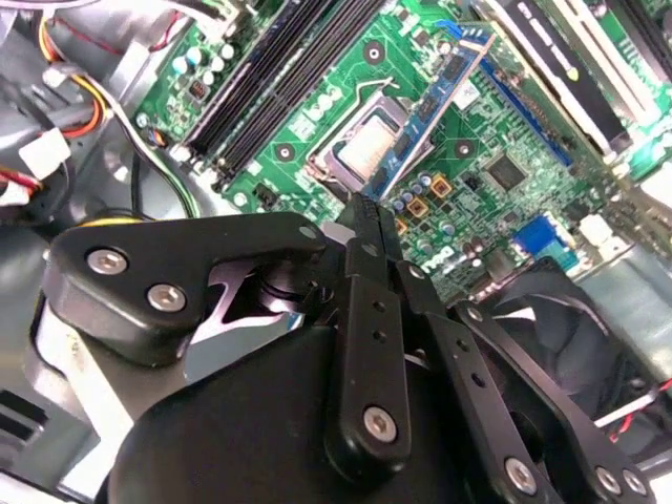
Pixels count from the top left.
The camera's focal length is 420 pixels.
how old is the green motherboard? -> Can't tell the board's age from a photo.
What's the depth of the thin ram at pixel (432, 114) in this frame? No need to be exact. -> 7 inches.
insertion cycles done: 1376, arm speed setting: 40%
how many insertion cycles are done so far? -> 1376 insertion cycles are done.
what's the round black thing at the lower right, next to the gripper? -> It looks like a black cooling fan.
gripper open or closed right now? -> Closed, fingertips together
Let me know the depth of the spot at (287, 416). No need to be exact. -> 3 inches.
